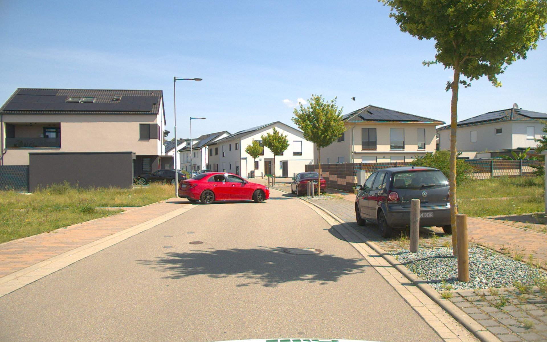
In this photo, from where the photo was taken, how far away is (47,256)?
7.73m

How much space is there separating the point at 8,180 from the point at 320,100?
28.2 m

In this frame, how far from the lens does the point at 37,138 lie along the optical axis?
4361 cm

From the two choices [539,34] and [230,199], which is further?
[230,199]

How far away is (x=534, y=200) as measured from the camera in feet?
55.5

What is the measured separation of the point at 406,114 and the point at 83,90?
33.9 m

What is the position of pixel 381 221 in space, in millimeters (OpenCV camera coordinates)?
(2306, 1114, 10197)

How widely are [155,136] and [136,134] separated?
1.69 m

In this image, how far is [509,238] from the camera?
9.07 meters

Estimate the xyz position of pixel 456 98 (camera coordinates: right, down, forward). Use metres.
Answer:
(2.74, -1.02, 7.07)

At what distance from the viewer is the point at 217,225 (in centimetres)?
1253

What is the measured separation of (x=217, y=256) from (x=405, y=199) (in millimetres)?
4118

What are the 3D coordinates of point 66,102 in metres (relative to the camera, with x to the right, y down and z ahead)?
(-20.03, -5.92, 43.54)

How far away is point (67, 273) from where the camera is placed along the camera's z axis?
6.76 m

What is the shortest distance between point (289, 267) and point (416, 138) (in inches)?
1723

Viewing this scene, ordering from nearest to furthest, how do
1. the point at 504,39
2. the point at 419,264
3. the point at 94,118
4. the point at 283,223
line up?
1. the point at 504,39
2. the point at 419,264
3. the point at 283,223
4. the point at 94,118

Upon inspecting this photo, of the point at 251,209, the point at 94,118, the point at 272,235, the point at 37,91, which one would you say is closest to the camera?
the point at 272,235

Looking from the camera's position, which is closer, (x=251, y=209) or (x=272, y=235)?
(x=272, y=235)

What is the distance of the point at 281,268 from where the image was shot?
23.5 feet

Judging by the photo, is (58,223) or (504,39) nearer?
(504,39)

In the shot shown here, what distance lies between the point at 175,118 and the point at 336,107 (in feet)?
29.9

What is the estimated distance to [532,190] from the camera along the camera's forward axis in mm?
18216

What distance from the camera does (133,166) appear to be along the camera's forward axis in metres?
43.0
